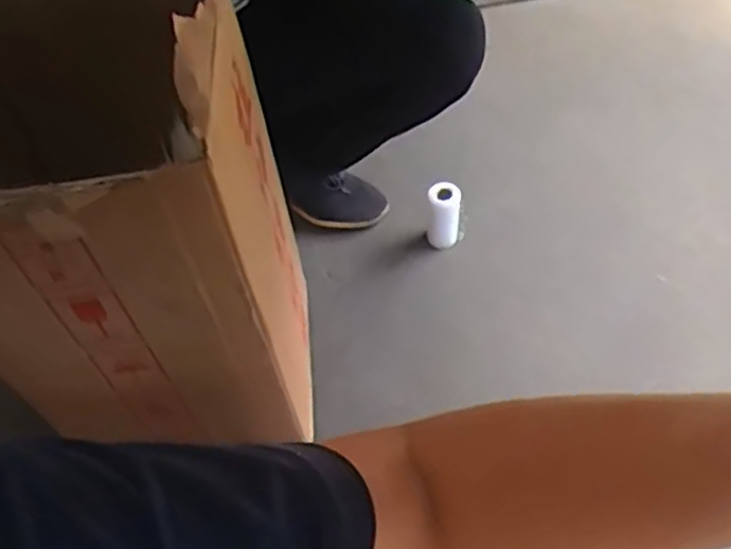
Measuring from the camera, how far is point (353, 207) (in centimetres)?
116.2

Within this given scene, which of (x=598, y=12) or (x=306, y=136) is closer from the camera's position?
(x=306, y=136)

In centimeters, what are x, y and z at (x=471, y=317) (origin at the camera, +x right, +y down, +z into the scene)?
(18.3, 7.4, 125.0)

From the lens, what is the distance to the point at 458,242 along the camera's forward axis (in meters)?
1.159

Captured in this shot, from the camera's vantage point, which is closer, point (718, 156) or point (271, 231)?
point (271, 231)

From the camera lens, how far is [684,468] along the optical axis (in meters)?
0.242

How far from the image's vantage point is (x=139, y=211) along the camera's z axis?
53.2 centimetres

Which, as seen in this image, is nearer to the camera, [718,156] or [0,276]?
[0,276]

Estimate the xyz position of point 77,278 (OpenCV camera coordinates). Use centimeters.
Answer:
(-23.9, 0.3, 60.4)

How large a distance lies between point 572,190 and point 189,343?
77.8cm

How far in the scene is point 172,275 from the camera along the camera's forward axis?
0.613m

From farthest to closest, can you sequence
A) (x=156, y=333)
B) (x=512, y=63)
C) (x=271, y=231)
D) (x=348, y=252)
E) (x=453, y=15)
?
(x=512, y=63)
(x=348, y=252)
(x=453, y=15)
(x=271, y=231)
(x=156, y=333)

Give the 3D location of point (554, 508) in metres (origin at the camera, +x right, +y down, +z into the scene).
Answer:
(0.068, 0.084, 0.260)

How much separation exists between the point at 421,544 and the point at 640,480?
83 mm

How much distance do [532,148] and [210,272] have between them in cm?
78.4

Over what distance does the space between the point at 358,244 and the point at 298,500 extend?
3.077ft

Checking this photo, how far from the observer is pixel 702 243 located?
1224mm

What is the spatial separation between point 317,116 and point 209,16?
448mm

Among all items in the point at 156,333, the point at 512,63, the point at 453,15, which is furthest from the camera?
the point at 512,63

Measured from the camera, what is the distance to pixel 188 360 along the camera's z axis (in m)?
0.716

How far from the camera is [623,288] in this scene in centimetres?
126.1

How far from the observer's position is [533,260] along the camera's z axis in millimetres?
1210

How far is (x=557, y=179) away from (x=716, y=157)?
293mm
